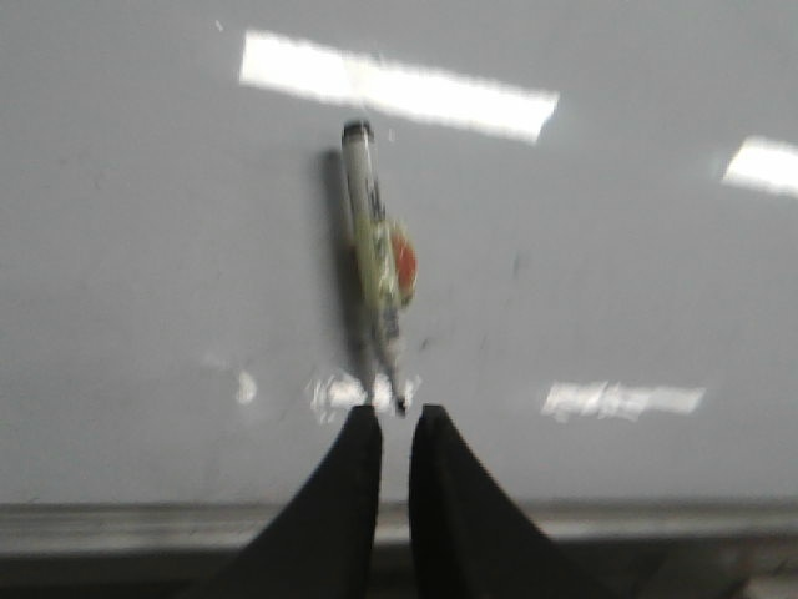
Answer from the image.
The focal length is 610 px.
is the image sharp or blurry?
The image is blurry, with soft edges and little fine detail.
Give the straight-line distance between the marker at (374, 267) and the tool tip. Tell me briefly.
160 millimeters.
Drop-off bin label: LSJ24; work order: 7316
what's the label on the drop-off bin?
LSJ24
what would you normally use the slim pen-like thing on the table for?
It looks like a pen or marker, so it would normally be used for writing or drawing.
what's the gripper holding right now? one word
Nothing
